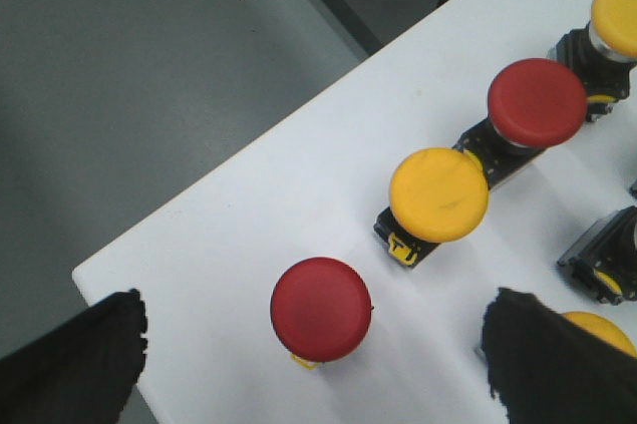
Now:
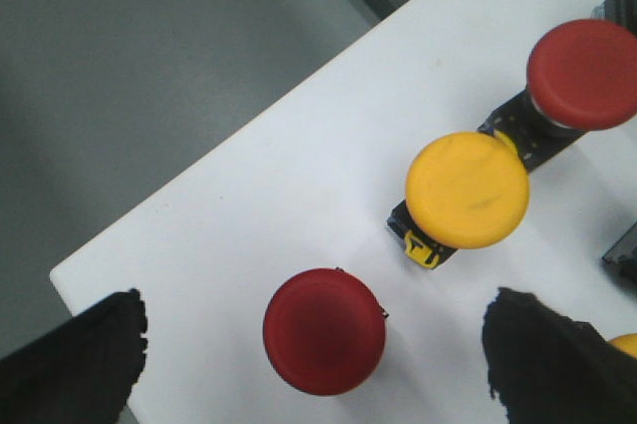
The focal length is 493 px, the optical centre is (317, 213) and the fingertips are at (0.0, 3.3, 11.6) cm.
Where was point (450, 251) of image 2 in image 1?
[427, 248]
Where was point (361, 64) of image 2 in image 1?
[353, 92]
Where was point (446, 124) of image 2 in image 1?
[424, 146]
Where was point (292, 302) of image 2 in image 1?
[296, 284]
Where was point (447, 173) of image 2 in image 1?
[423, 180]
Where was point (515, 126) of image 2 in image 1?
[480, 146]
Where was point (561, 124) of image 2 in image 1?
[516, 143]
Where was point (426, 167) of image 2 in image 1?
[406, 175]
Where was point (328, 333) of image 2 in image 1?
[325, 309]
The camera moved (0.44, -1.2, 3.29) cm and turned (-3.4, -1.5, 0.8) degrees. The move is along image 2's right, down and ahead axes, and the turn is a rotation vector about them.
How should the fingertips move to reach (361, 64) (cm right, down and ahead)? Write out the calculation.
In image 1: (353, 92)
Lens distortion: small
Without the rotation = (353, 92) rotated by (3.4, 1.5, -0.8) degrees = (365, 60)
Parallax in x = 365 - 361 = 4 px, too small to triangulate
Depth ≈ 24.7 cm
Right of the camera = (x - centre x) · depth / focal length = (361 - 317) · 24.7 / 493 = 2.2 cm
Down from the camera = (y - centre y) · depth / focal length = (64 - 213) · 24.7 / 493 = -7.5 cm
From the fingertips = (right, down, depth) - fingertips = (2.2, -7.5, 24.7) - (0.0, 3.3, 11.6) = (2.2, -10.8, 13.1) cm
Between the fingers? no
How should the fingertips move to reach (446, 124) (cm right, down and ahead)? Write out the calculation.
In image 1: (424, 146)
Lens distortion: small, but the parallax is too slight for a reliable depth
Depth ≈ 23.7 cm
Right of the camera = (x - centre x) · depth / focal length = (446 - 317) · 23.7 / 493 = 6.2 cm
Down from the camera = (y - centre y) · depth / focal length = (124 - 213) · 23.7 / 493 = -4.3 cm
From the fingertips = (right, down, depth) - fingertips = (6.2, -4.3, 23.7) - (0.0, 3.3, 11.6) = (6.2, -7.6, 12.1) cm
Between the fingers? no
